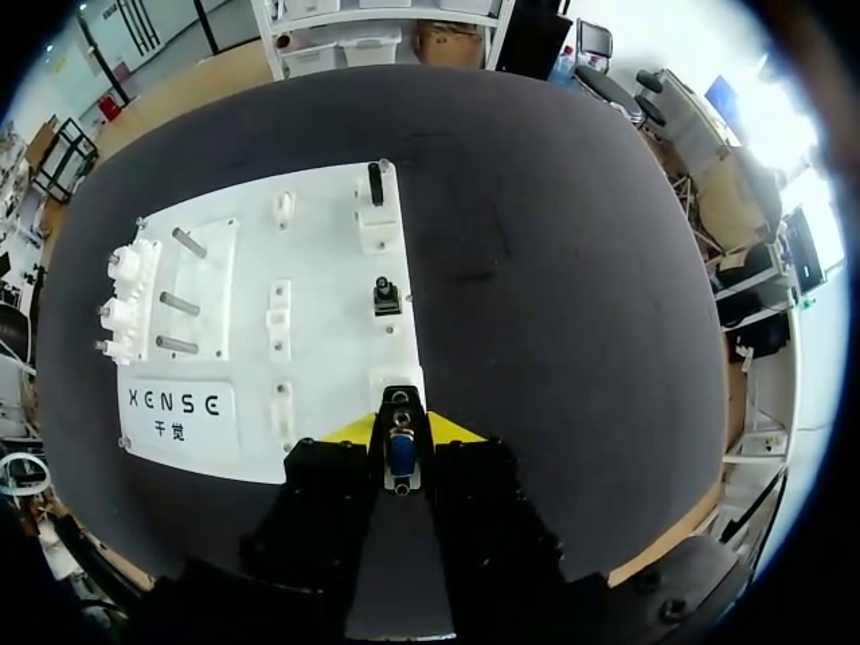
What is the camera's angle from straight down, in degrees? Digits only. 14
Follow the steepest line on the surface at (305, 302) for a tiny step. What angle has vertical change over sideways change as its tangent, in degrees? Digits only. 0
